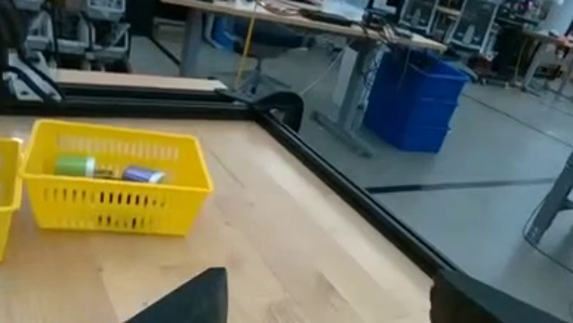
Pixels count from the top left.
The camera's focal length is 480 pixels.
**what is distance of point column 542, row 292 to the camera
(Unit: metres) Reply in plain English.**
Seen from the camera, point column 542, row 292 lies at a depth of 2.096 m.

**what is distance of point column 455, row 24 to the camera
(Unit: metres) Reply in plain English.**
Seen from the camera, point column 455, row 24 lies at a depth of 5.333 m.

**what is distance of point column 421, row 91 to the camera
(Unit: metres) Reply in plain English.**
Seen from the camera, point column 421, row 91 lies at a depth of 3.119 m.

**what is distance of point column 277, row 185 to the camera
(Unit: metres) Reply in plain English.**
Seen from the camera, point column 277, row 185 lies at a depth of 0.571 m.

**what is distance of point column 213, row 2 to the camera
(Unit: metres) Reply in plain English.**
Seen from the camera, point column 213, row 2 lies at a depth of 2.192 m.

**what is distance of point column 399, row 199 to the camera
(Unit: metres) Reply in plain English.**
Seen from the camera, point column 399, row 199 lies at a depth of 2.588 m.

